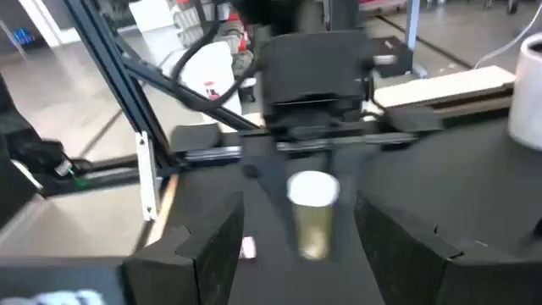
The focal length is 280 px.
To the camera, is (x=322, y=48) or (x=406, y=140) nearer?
(x=322, y=48)

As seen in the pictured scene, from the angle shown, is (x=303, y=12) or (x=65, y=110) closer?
(x=303, y=12)

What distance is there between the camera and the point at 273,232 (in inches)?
15.35

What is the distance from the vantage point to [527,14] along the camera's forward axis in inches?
117.93

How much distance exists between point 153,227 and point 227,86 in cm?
197.0

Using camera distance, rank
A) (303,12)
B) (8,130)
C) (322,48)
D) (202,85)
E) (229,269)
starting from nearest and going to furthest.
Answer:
1. (229,269)
2. (322,48)
3. (303,12)
4. (8,130)
5. (202,85)

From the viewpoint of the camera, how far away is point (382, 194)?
40.6 cm

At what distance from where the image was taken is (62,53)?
4.914m

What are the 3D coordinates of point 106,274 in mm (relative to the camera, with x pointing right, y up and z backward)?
(-21, -15, -34)

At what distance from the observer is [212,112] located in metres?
0.468

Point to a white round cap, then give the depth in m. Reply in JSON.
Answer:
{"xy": [313, 187], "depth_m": 0.172}

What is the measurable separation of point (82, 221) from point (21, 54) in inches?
236.76

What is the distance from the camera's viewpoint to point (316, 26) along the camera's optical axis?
0.646ft

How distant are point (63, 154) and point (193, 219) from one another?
342mm

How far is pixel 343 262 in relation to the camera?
1.100 feet

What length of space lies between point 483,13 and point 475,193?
4121 mm

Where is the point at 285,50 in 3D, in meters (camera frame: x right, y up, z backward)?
(0.007, 0.053, -0.139)

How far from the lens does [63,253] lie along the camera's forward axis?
1.440 ft
